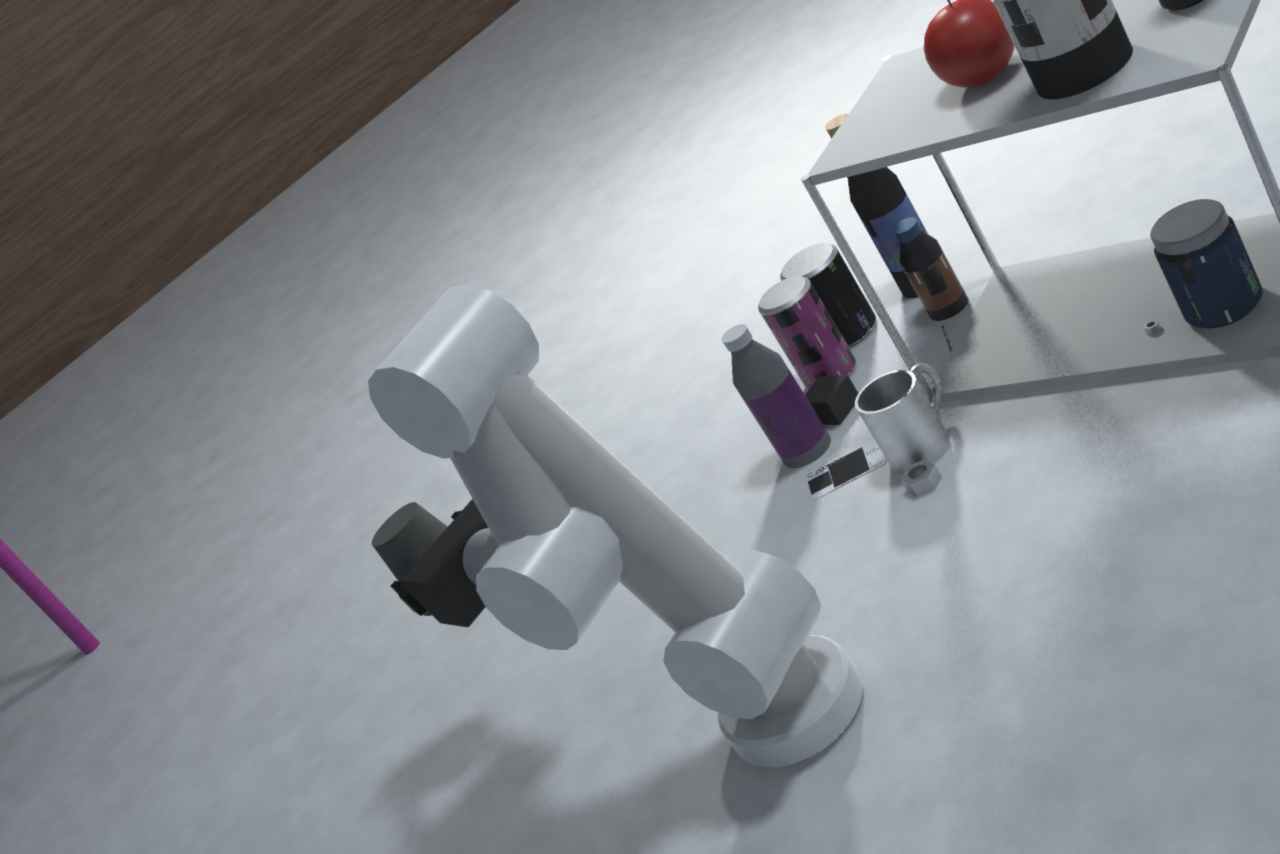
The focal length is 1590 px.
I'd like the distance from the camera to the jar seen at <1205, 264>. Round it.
Looks like 145 centimeters.
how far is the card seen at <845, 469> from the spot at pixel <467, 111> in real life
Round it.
About 226 centimeters apart.
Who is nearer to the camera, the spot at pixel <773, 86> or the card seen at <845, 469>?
Closer: the card seen at <845, 469>
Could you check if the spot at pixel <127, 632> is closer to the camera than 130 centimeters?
nope
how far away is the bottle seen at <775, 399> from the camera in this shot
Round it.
It's 167 centimeters away.
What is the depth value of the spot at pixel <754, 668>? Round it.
About 129 centimeters from the camera.
